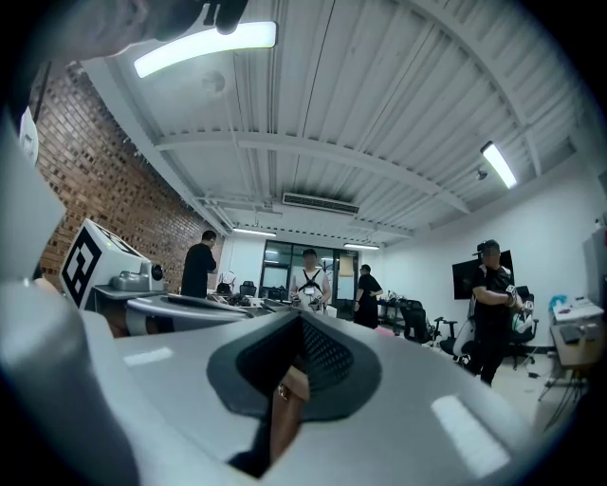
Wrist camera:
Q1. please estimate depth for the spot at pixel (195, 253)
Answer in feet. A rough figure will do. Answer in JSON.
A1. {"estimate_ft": 5}

